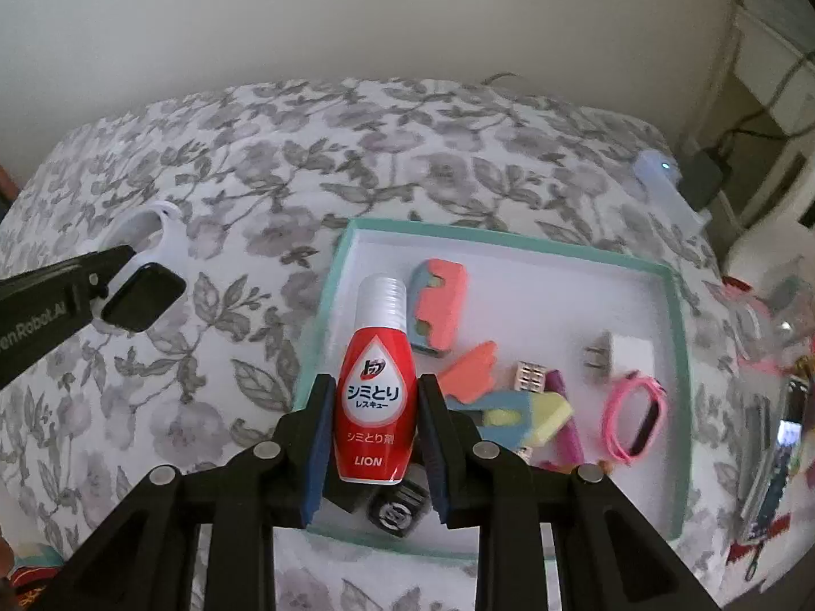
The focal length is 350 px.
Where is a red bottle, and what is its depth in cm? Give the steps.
Location: (376, 390)
Opposite edges: (339, 376), (415, 382)
Apparent span = √((415 − 339)² + (382 − 376)²) = 76 px
Physical span ≈ 2.5 cm
Distance = focal length × physical span / apparent span = 350 × 2.5 / 76 = 11.5 cm
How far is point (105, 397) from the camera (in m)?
0.26
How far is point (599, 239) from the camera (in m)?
0.29
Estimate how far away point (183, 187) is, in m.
0.38
